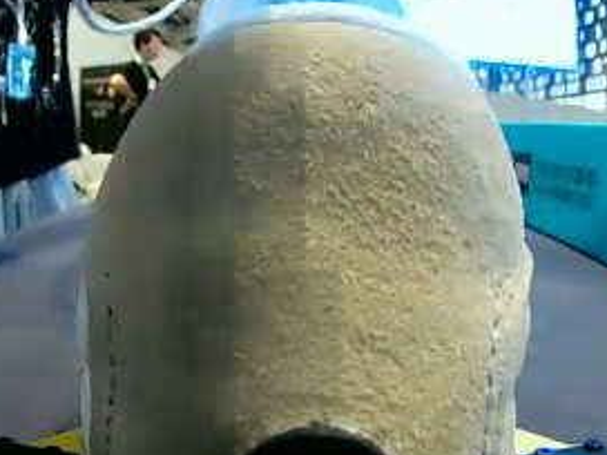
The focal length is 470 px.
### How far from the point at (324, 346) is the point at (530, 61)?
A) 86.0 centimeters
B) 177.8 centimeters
B

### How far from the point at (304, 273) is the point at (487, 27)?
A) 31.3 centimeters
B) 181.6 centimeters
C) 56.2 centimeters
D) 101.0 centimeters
B

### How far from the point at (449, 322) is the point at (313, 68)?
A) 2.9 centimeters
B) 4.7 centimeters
B

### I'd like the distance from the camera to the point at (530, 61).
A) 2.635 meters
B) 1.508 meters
B

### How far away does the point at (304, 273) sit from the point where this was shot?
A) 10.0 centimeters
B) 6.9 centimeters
B

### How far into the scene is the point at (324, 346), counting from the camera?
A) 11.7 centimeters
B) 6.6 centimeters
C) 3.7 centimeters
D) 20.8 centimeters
B

